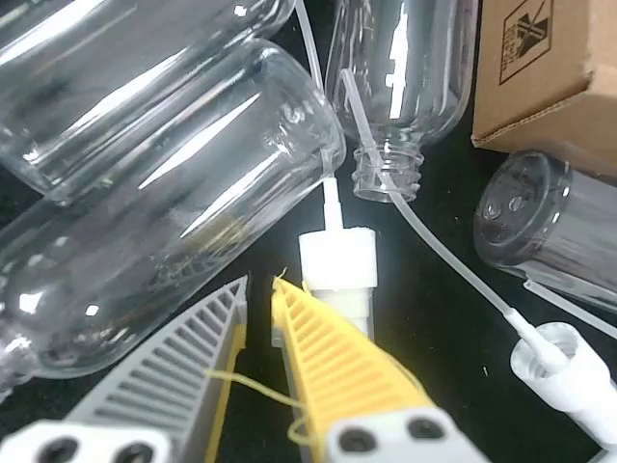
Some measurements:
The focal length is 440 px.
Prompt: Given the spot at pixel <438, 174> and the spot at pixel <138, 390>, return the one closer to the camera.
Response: The spot at pixel <138, 390> is closer.

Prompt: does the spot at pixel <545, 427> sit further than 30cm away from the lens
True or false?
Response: False

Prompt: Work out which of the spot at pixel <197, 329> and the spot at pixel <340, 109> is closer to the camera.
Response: The spot at pixel <197, 329>.

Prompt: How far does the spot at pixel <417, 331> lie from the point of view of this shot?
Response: The camera is 16.0cm from the spot at pixel <417, 331>.

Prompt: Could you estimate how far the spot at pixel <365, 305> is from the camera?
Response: Looks like 13.5cm.

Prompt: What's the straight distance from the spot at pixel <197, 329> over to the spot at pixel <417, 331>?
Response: Around 8.8cm.

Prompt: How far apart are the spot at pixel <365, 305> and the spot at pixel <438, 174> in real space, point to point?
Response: Roughly 6.4cm.

